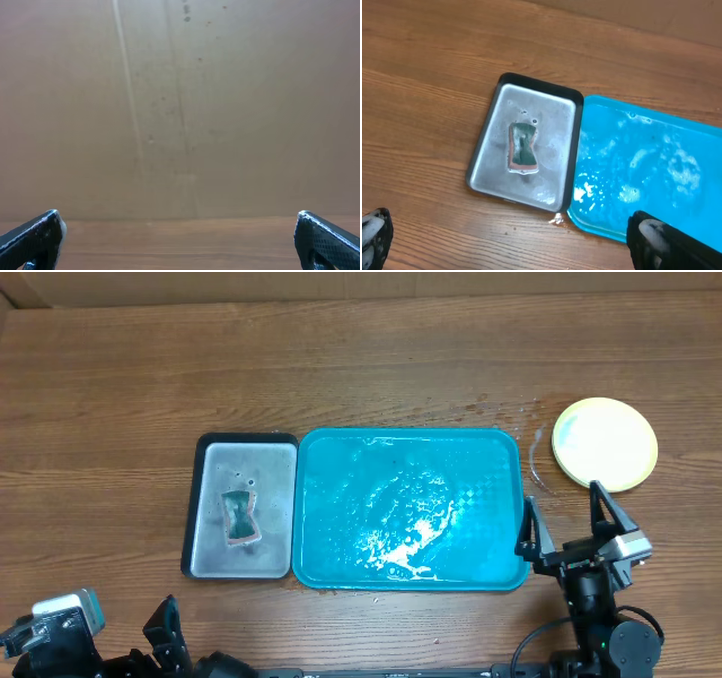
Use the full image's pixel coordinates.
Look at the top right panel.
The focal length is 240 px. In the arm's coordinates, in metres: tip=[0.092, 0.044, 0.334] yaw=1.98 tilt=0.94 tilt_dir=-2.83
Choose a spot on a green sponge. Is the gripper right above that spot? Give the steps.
Green sponge: at (523, 146)
Spot straight below the gripper: (480, 251)
Gap right in the picture: about 0.068 m
Gap up in the picture: about 0.183 m
Picture right, in the arm's axes = (cos(yaw), sin(yaw)) = (cos(1.98), sin(1.98)) = (-0.398, 0.917)
Picture up, in the arm's axes = (-sin(yaw), cos(yaw)) = (-0.917, -0.398)
Move = gap right * picture right + gap up * picture up = 0.068 * (-0.398, 0.917) + 0.183 * (-0.917, -0.398) = (-0.195, -0.010) m
Goal = tip + move = (0.092, 0.044) + (-0.195, -0.010) = (-0.103, 0.034) m
Length of the move = sqrt((-0.195)^2 + (-0.010)^2) = 0.195 m
Lined up (within 0.02 m)? 0.195 >= 0.02, so no
